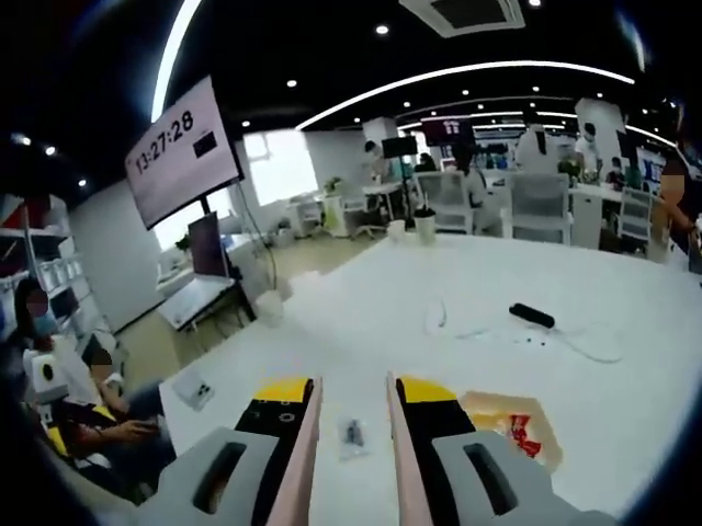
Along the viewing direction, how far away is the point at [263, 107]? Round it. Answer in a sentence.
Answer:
The point at [263, 107] sits about 324 centimetres away.
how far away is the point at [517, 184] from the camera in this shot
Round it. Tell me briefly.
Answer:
Close to 113 centimetres.
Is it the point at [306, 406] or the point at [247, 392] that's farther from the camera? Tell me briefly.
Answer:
Probably the point at [247, 392].
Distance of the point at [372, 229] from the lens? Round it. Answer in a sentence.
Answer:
The depth is 402 centimetres.
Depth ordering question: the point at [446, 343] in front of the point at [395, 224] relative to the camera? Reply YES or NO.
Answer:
YES
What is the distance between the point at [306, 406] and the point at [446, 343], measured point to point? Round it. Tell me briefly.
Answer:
Just about 41 centimetres.
